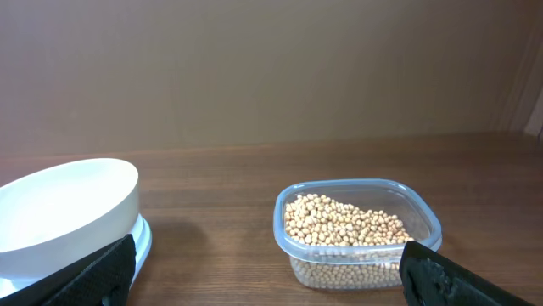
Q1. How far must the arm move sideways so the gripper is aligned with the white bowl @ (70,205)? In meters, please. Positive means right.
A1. -0.265

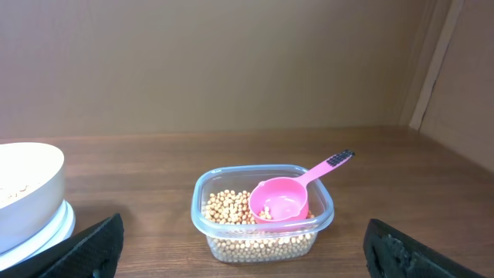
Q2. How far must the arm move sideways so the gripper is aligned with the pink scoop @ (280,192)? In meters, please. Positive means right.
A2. 0.047

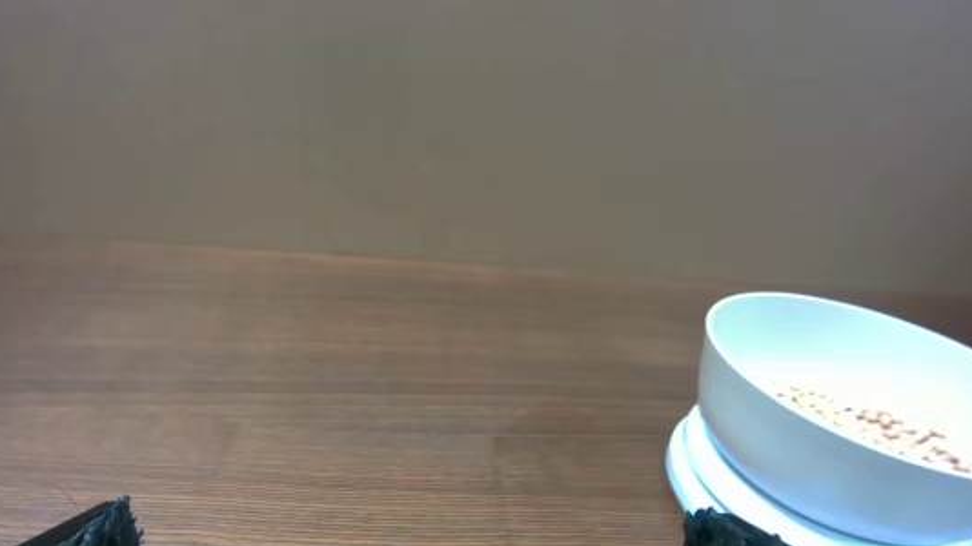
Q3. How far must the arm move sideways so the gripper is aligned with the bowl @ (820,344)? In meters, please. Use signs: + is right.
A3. 0.248

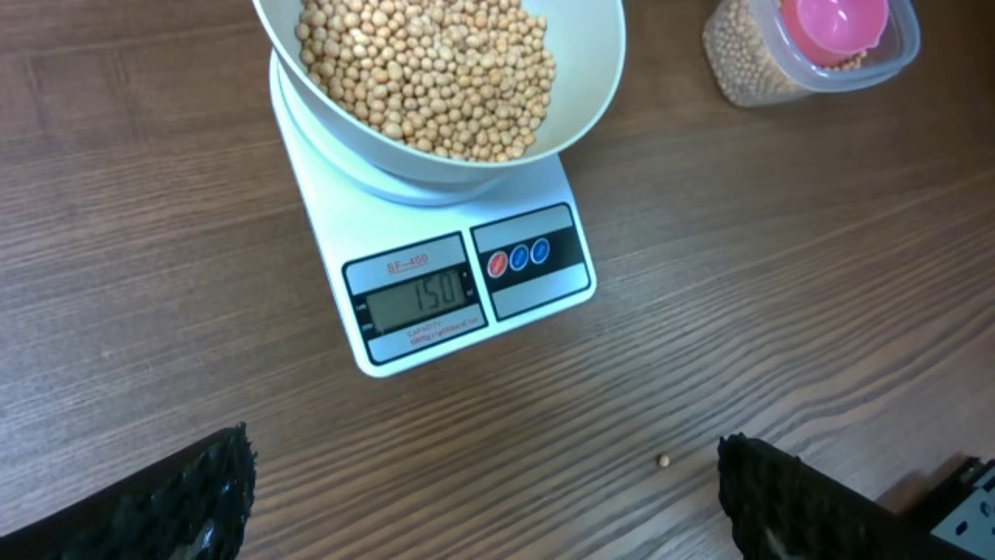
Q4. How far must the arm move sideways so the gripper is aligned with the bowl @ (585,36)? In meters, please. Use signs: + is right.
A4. 0.045

